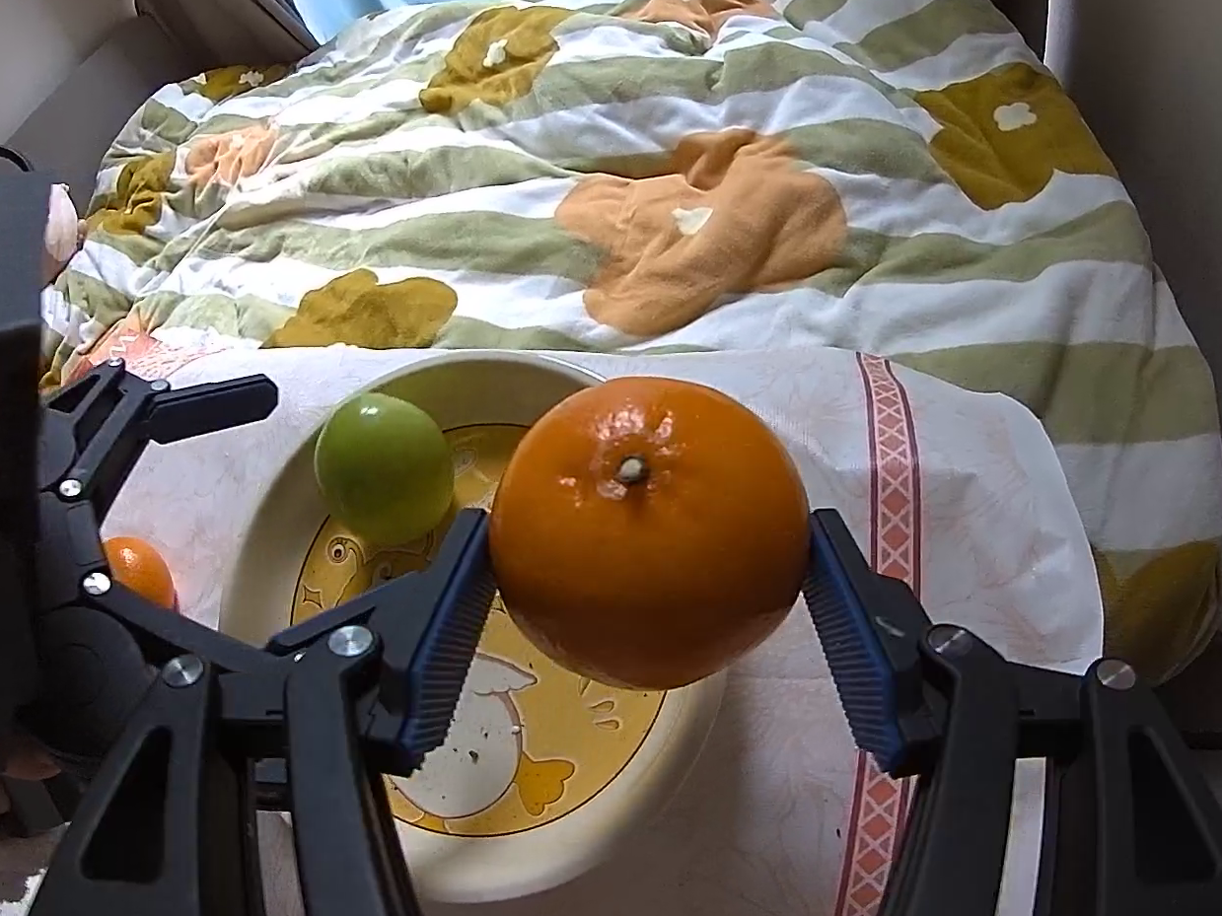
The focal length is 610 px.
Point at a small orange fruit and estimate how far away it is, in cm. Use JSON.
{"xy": [647, 510], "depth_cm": 9.2}
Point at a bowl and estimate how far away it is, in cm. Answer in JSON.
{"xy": [554, 763], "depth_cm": 16.2}
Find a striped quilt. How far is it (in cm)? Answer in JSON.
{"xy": [823, 145], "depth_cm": 53.3}
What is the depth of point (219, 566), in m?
0.234
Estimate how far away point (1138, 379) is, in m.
0.324
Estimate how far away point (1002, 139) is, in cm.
50.7
